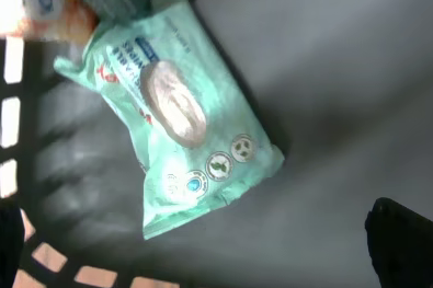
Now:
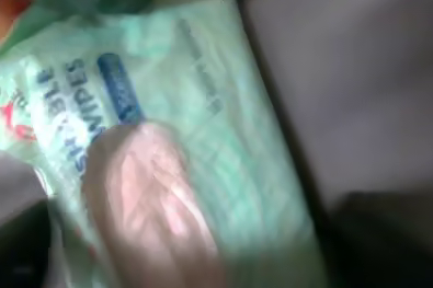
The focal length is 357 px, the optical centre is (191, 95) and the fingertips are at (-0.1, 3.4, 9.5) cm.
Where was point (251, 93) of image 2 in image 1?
[203, 42]
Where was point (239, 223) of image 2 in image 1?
[207, 97]
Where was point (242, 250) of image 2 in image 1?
[211, 108]
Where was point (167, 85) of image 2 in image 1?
[165, 44]
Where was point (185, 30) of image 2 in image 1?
[168, 20]
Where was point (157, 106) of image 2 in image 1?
[163, 53]
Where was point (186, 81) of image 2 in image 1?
[173, 41]
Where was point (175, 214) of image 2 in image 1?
[179, 97]
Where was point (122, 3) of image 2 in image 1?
[140, 15]
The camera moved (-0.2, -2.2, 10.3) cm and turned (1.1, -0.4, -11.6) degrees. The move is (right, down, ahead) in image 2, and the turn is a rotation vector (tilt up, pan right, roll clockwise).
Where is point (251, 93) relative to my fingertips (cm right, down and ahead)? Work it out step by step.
Same point in image 1: (203, 42)
Lens distortion: small
With the camera's turn undone = (203, 42) rotated by (-1.1, 0.4, 11.6) degrees = (215, 53)
Parallax in y = 53 - 93 = -40 px
Pixels from centre = 53 - 95 = -42 px
Depth = (focal length * move down - pixels from centre * move ahead) / parallax = (357 * (-2.2) - (-42) * 10.3) / (-40) = (-785.4 - (-432.6)) / (-40) = -352.8 / (-40) = 8.8 cm
Right of the camera = (x - centre x) * depth / focal length = (251 - 191) * 8.8 / 357 = 1.5 cm
Down from the camera = (y - centre y) * depth / focal length = (93 - 95) * 8.8 / 357 = 0.0 cm
Offset = (right, down, depth) - fingertips = (1.5, 0.0, 8.8) - (-0.1, 3.4, 9.5) = (1.6, -3.4, -0.7) cm
Is that point where the fingertips would close? no
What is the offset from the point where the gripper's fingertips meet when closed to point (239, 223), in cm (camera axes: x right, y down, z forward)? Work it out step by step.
Same point in image 1: (207, 97)
Lens distortion: small
With the camera's turn undone = (207, 97) rotated by (-1.1, 0.4, 11.6) degrees = (208, 107)
Parallax in y = 107 - 223 = -116 px
Pixels from centre = 107 - 95 = 12 px
Depth = (focal length * move down - pixels from centre * move ahead) / parallax = (357 * (-2.2) - 12 * 10.3) / (-116) = (-785.4 - 123.6) / (-116) = -909 / (-116) = 7.8 cm
Right of the camera = (x - centre x) * depth / focal length = (239 - 191) * 7.8 / 357 = 1.0 cm
Down from the camera = (y - centre y) * depth / focal length = (223 - 95) * 7.8 / 357 = 2.8 cm
Offset = (right, down, depth) - fingertips = (1.0, 2.8, 7.8) - (-0.1, 3.4, 9.5) = (1.1, -0.6, -1.7) cm
Is that point where the fingertips would close? maybe
